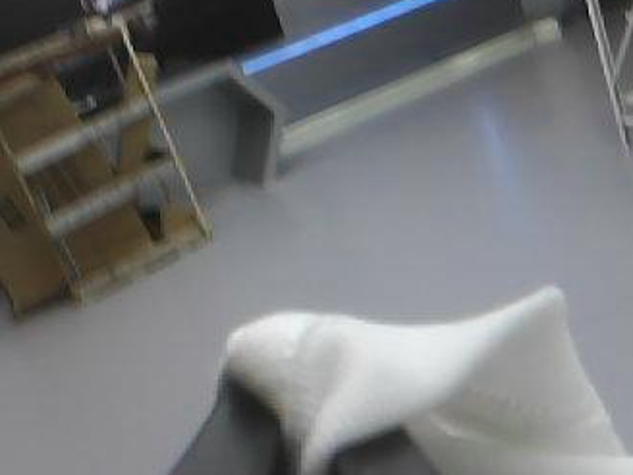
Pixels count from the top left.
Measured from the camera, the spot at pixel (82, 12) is 14.9 feet away.
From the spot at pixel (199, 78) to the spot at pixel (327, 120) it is 2.8 feet.
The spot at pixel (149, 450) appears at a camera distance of 9.1 feet.
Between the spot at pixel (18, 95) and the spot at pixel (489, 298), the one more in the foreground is the spot at pixel (489, 298).
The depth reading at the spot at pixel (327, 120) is 17.0 feet.
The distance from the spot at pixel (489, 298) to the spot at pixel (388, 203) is 3.7 feet.
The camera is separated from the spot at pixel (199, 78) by 15.2 feet.
